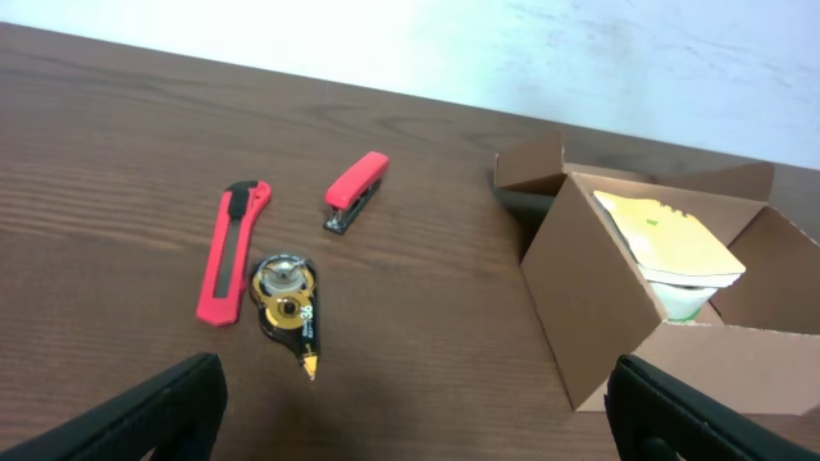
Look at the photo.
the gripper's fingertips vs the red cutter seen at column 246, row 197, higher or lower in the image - lower
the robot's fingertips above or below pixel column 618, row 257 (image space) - below
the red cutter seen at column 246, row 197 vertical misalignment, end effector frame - 53 mm down
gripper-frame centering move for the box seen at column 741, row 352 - 190 mm right; 95 mm down
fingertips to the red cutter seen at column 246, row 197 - 288 mm
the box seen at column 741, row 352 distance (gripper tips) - 241 mm
